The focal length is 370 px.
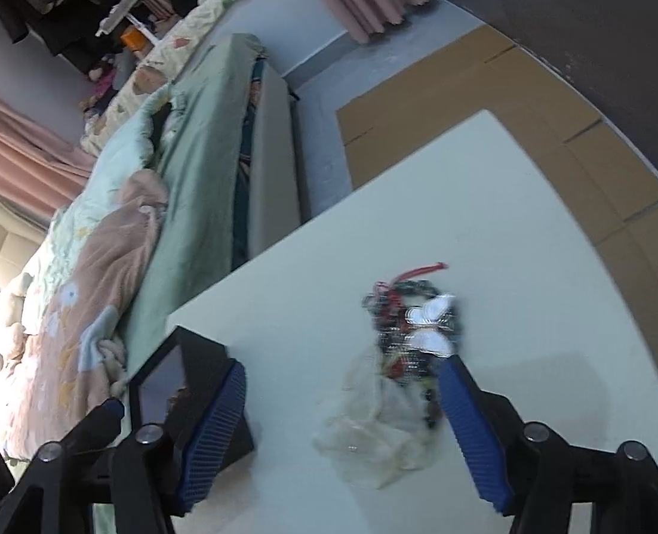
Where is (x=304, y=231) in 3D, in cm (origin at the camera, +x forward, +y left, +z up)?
(35.4, 2.3, 3.4)

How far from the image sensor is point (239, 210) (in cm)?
78.7

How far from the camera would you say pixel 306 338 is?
293 millimetres

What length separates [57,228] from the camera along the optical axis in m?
1.212

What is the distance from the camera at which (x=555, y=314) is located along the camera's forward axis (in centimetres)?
17.6

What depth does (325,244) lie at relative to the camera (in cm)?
32.8

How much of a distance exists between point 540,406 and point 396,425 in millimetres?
89

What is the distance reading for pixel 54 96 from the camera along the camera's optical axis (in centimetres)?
170.6

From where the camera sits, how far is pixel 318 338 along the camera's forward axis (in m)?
0.285

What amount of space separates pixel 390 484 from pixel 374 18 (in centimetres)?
161.6

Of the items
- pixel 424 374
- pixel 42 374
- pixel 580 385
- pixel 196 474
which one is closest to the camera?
pixel 196 474

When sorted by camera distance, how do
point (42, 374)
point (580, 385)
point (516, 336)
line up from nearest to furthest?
1. point (580, 385)
2. point (516, 336)
3. point (42, 374)

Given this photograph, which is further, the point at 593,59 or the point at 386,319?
the point at 593,59

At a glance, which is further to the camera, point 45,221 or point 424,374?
point 45,221

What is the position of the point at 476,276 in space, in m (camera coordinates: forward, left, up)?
(0.222, -0.094, -0.006)

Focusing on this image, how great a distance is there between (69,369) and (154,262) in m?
0.242

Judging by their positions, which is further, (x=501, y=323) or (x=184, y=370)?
(x=184, y=370)

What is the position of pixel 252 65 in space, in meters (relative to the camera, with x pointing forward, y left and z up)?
(1.248, 0.302, 0.776)

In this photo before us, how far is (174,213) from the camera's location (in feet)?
2.105

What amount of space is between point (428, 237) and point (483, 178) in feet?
0.199

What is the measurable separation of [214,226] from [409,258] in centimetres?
48.1

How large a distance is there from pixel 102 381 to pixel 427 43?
1463 millimetres

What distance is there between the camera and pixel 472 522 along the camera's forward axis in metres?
0.153
